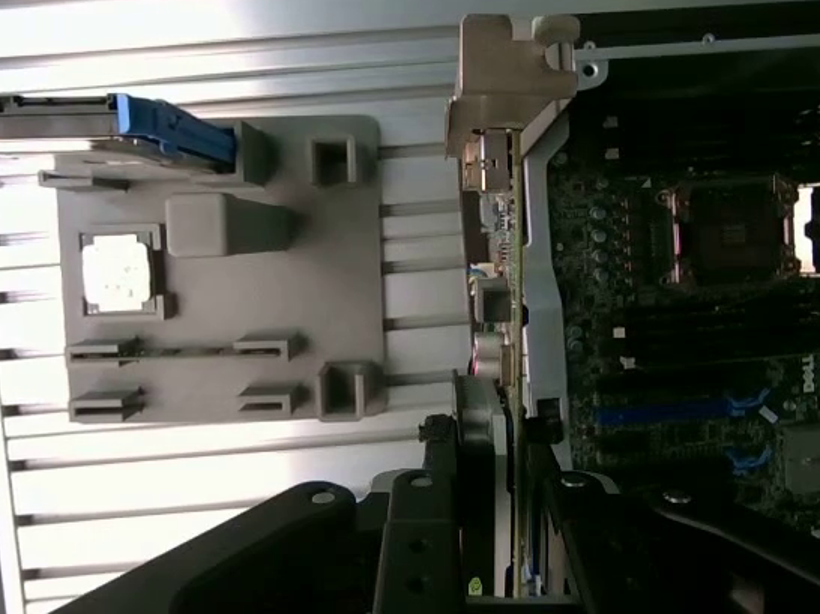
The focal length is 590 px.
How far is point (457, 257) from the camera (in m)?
0.414
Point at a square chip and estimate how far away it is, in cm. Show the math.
Position in the image: (814, 448)
Edge pixels: (814, 425), (814, 493)
Span in pixels = 493 - 425 = 68 px
Physical span ≈ 4.8 cm
Depth = focal length · physical span / span in pixels = 590 · 4.8 / 68 = 41.6 cm
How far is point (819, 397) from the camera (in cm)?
40.6
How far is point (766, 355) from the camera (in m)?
0.391
